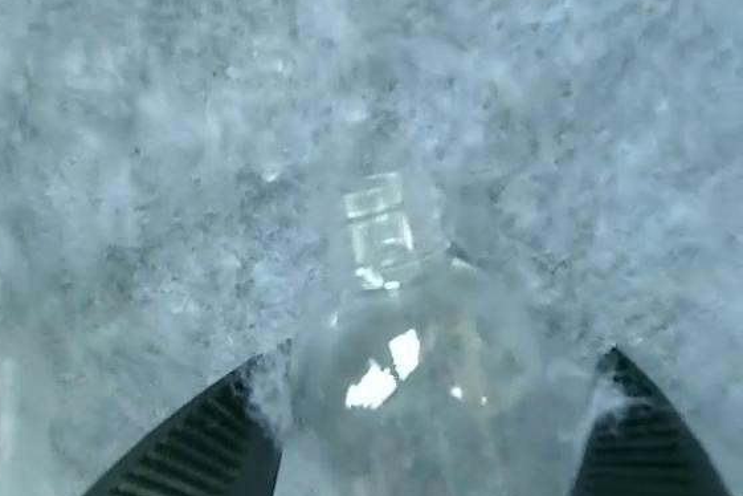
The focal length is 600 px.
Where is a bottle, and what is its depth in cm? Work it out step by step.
Pixel: (417, 365)
Edge pixels: (294, 392), (541, 370)
Apparent span = √((541 − 294)² + (392 − 370)²) = 248 px
Actual span ≈ 4.7 cm
Distance from the camera = focal length × actual span / apparent span = 600 × 4.7 / 248 = 11.4 cm
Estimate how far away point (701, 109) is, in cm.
10.2
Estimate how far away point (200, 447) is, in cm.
9.9
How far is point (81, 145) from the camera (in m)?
0.11
